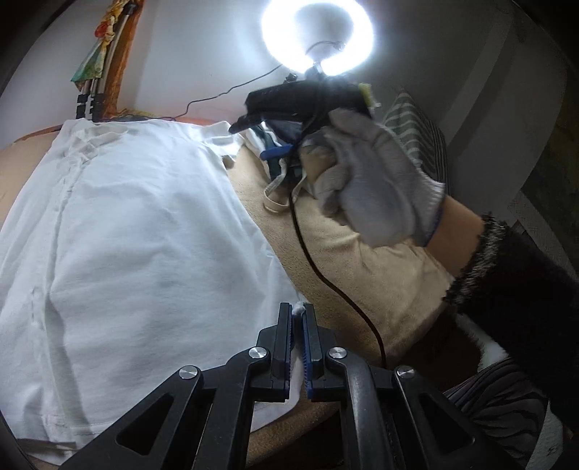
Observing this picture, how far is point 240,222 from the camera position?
0.756ft

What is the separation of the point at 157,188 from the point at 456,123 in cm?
143.3

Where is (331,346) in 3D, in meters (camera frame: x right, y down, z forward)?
(0.017, 0.041, 0.085)

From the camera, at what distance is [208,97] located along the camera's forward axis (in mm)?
440

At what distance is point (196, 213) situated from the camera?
0.212 meters

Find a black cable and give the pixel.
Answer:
(343, 294)

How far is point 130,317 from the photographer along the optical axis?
0.114 m

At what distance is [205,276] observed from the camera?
0.560ft

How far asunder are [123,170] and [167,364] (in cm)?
23.3

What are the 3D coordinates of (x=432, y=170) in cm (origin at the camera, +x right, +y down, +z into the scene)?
(59.2, -32.8, 75.3)

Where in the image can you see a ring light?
[318,32]

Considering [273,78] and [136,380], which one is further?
[273,78]

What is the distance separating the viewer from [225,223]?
220 mm

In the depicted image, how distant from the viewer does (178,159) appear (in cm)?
26.7

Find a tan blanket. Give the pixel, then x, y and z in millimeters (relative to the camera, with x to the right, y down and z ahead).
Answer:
[362,274], at (86, 32, 257)

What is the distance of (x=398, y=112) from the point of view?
0.696m

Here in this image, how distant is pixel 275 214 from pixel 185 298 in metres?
0.162

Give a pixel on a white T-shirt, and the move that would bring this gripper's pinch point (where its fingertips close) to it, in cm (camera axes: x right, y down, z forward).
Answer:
[137, 231], offset (-13.5, -5.0, 3.1)

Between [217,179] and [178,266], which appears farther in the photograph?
[217,179]

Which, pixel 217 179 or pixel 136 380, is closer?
pixel 136 380

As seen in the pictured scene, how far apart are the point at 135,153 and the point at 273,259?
0.256 meters
